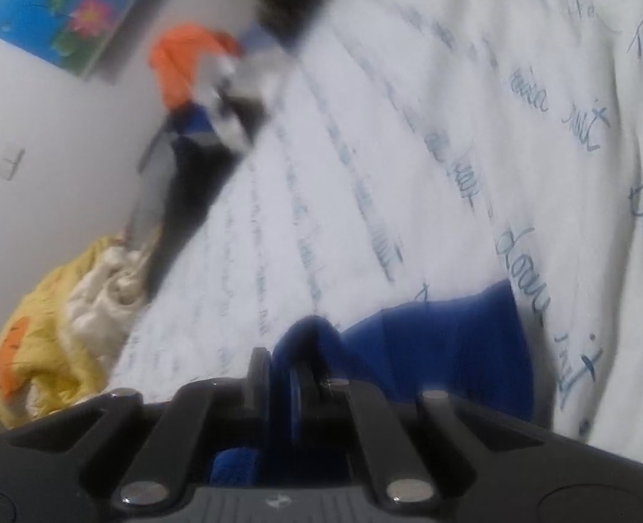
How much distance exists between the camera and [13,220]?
6.136 ft

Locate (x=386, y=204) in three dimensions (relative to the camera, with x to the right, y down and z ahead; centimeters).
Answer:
(4.2, -3.7, 29.0)

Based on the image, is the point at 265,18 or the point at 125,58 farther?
the point at 125,58

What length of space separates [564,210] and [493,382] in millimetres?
78

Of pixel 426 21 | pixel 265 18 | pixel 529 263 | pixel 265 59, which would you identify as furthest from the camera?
pixel 265 18

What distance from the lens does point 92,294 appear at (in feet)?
2.701

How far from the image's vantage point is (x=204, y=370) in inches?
16.75

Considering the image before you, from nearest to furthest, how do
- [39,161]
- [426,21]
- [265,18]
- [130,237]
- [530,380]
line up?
[530,380]
[426,21]
[265,18]
[130,237]
[39,161]

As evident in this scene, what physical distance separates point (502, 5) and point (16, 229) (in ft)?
7.568

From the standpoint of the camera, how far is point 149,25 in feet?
6.290

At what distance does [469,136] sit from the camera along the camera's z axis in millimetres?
243

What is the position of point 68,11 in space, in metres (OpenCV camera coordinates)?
(-1.210, -1.235, 1.726)

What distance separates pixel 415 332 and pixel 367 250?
0.095 m

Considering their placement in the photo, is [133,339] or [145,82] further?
[145,82]

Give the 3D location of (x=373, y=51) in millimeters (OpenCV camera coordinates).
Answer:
(53, -201, 405)

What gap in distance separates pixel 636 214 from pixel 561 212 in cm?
3.6

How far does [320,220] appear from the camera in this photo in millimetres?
359

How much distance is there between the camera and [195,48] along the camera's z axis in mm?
1305

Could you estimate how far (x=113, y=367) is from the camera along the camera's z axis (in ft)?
2.765

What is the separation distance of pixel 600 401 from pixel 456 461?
0.097 metres

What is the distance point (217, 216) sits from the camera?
23.97 inches

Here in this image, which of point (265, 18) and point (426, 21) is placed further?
point (265, 18)

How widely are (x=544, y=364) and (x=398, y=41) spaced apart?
315 millimetres
